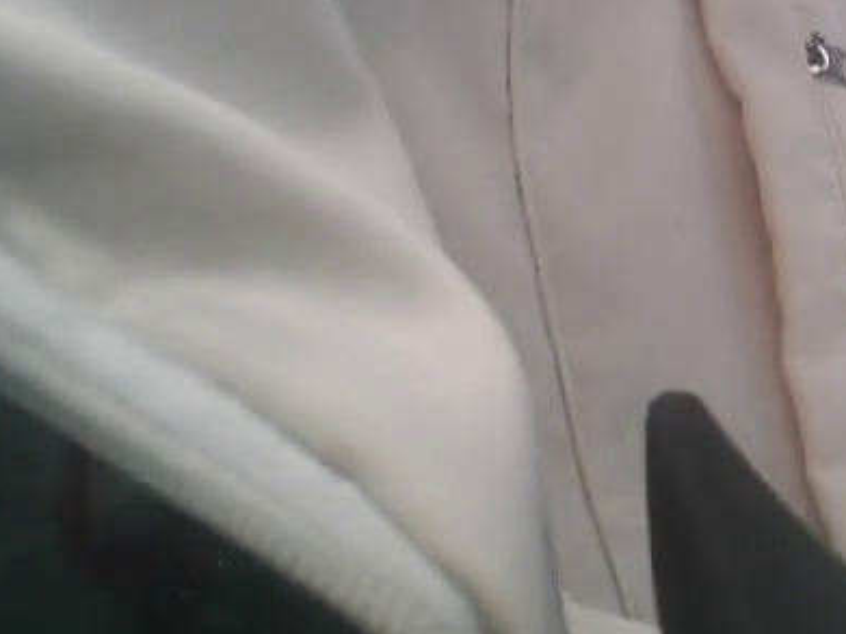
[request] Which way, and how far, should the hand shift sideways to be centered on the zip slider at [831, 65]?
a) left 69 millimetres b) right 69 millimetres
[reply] b
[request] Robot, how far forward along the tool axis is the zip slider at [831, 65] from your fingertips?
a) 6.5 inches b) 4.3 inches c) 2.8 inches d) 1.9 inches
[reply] a
